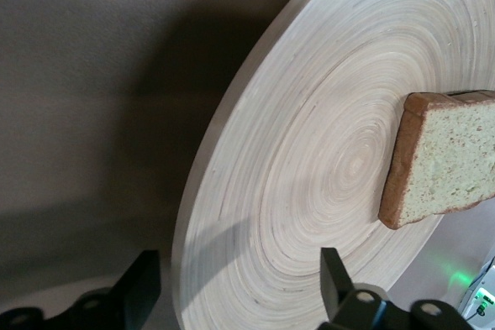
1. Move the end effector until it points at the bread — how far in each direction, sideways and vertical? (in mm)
Needs 169mm to the right and 49mm up to point at the bread.
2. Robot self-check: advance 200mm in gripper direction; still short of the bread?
no
